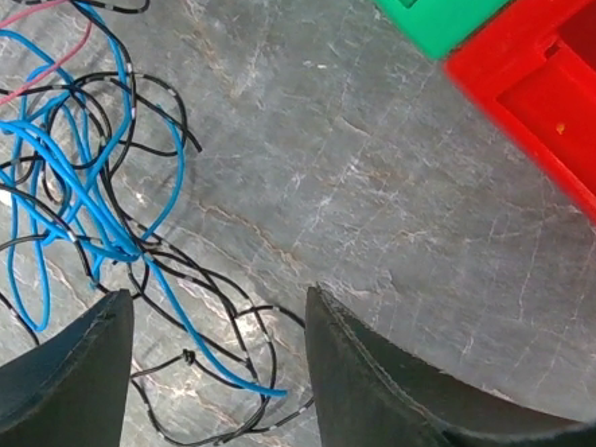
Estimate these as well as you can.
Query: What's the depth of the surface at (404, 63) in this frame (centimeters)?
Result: 19.2 cm
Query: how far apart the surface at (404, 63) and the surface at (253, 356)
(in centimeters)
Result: 11.5 cm
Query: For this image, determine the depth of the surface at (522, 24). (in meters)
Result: 0.139 m
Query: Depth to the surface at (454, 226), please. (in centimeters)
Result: 20.0 cm
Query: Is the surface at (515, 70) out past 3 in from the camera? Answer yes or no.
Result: Yes
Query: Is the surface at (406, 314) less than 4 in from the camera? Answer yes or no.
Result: No
